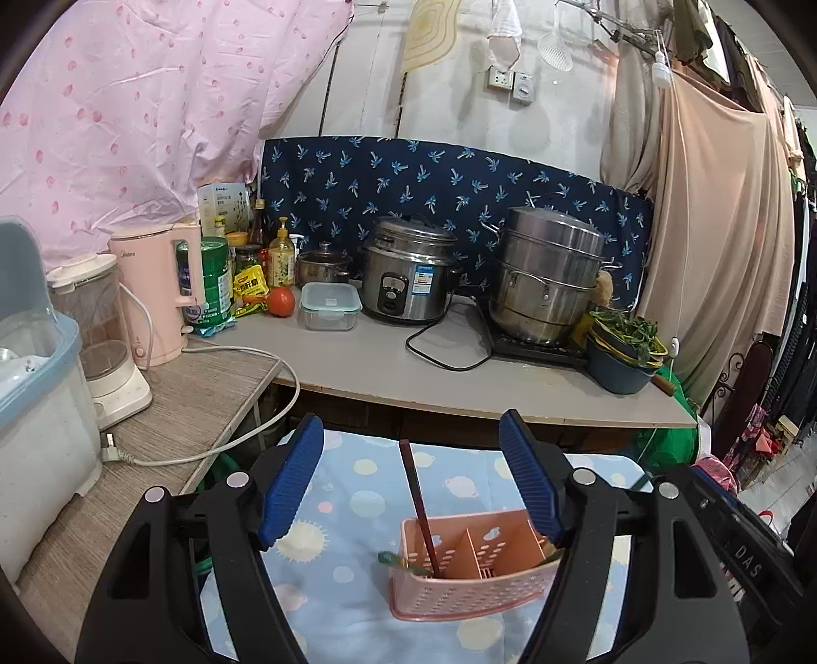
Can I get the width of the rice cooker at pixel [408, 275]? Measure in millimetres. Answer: 237 millimetres
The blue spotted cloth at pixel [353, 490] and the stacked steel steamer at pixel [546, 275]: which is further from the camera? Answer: The stacked steel steamer
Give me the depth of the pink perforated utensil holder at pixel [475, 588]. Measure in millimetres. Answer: 185 millimetres
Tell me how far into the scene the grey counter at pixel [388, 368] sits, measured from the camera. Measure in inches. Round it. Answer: 25 inches
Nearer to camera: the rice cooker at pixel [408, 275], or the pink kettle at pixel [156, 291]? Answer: The pink kettle
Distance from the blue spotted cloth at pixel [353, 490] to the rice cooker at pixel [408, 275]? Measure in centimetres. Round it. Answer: 52 centimetres
